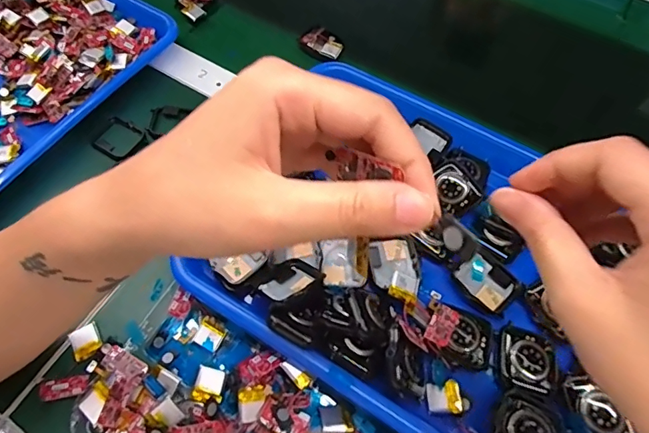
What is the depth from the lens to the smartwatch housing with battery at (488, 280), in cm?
33.4
